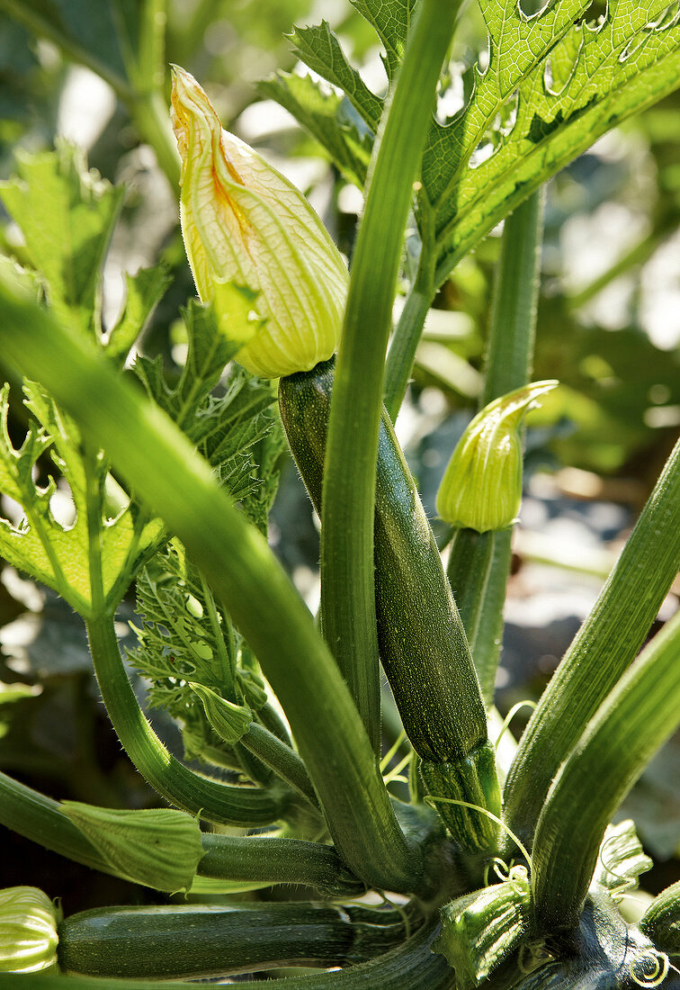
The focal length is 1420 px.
Prompt: gripper aperture needed for the hairy stem at (158, 755)? (Unit: cm)
Response: 1.2

Prompt: From the camera, how far is the ridged stalk at (502, 378)? (Unit: cm)
Response: 65.1

Prompt: Along whichever side is longest, how long is the young green zucchini at (410, 616)? (Unit: cm)
Response: 18.3

Prompt: How wide does the young green zucchini at (410, 616) measure? (Unit: cm)
Response: 2.9

Prompt: Please report the distance between the lens and the young green zucchini at (410, 616). (Unit: cm)
Response: 50.6

